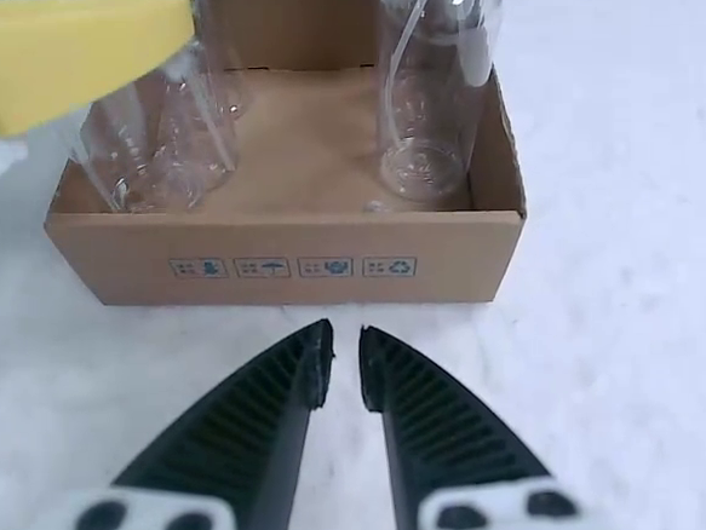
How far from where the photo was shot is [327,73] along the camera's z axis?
0.301 meters

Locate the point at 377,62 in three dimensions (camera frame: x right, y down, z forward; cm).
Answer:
(1.3, -11.1, 29.8)

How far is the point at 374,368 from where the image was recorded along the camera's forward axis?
0.125 meters

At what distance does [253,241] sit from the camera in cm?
18.3

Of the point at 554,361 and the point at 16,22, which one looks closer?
the point at 16,22

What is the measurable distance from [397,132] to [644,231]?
12.0cm

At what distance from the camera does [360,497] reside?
0.179m

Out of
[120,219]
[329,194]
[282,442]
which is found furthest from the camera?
[329,194]

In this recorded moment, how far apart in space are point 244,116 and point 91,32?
161mm

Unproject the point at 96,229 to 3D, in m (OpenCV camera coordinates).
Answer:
(-0.081, -0.011, 0.177)

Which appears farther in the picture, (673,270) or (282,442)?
(673,270)

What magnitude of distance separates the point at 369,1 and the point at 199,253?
6.31 inches

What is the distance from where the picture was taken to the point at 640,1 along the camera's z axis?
348 mm

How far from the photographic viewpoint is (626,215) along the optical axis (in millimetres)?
247

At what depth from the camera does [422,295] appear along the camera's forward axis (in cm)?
21.3

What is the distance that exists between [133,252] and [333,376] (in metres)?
0.082

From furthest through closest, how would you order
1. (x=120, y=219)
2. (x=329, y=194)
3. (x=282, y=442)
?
(x=329, y=194) → (x=120, y=219) → (x=282, y=442)

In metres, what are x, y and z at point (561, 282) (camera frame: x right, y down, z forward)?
(0.088, 0.007, 0.227)

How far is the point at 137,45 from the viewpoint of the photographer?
13.3 cm

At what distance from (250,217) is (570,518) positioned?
0.131m

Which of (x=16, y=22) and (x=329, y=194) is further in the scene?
(x=329, y=194)

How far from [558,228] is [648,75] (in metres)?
0.133

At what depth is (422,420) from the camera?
0.334 ft
